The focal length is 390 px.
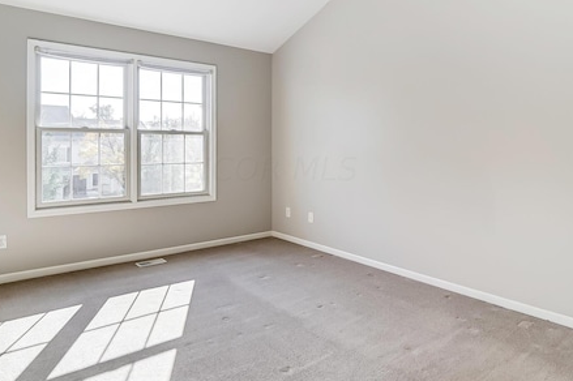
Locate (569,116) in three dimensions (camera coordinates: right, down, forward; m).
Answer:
(1.96, -0.52, 2.73)

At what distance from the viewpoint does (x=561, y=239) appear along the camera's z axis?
2.84 meters

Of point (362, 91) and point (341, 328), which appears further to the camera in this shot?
point (362, 91)

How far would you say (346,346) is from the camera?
2.51m

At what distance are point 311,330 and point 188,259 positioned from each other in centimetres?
205

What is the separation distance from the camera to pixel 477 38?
3.14m

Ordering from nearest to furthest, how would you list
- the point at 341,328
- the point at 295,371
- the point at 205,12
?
the point at 295,371 < the point at 341,328 < the point at 205,12

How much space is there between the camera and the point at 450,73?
3.33 metres

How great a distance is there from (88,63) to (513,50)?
384 cm

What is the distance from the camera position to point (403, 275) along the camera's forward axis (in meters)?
3.82

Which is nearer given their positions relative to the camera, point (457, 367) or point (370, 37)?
point (457, 367)

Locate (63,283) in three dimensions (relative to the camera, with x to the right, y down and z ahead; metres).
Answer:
(-2.03, 0.84, 3.49)

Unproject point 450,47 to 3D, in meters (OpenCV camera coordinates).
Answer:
(1.41, -1.24, 3.31)

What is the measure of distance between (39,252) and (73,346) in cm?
163

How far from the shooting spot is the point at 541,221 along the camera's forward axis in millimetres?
2929

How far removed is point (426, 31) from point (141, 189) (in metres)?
3.31

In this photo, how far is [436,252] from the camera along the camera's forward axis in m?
3.57

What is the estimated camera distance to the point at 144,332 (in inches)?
104

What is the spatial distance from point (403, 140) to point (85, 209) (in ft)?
10.6

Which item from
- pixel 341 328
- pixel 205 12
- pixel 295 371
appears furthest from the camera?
pixel 205 12

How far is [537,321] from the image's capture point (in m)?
2.91

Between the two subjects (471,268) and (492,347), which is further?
(471,268)

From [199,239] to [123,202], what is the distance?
1036 millimetres
